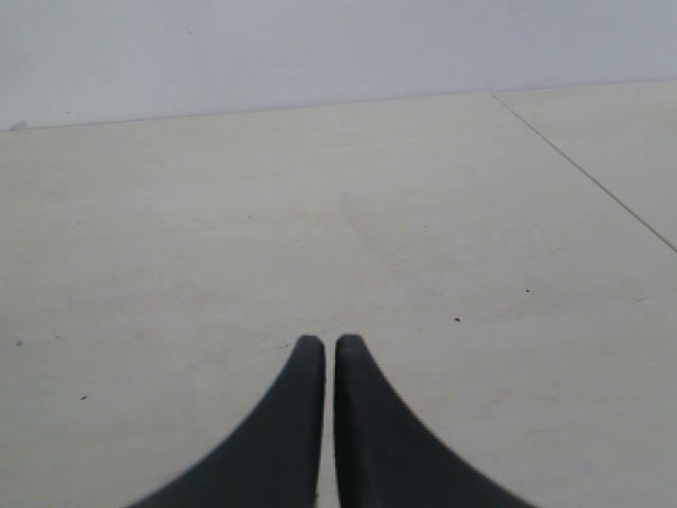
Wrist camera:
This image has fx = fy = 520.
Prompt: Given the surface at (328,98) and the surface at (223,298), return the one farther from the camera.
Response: It's the surface at (328,98).

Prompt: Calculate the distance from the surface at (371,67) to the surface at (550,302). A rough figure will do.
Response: Roughly 16 inches.

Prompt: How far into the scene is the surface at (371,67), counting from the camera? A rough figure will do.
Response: I'd say 26 inches.

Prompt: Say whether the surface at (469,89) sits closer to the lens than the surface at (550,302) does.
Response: no

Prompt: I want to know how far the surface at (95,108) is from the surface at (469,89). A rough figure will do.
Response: Close to 19 inches.

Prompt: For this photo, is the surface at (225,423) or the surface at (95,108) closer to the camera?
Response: Should be the surface at (225,423).

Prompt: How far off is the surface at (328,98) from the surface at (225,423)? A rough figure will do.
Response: Straight line: 19 inches.

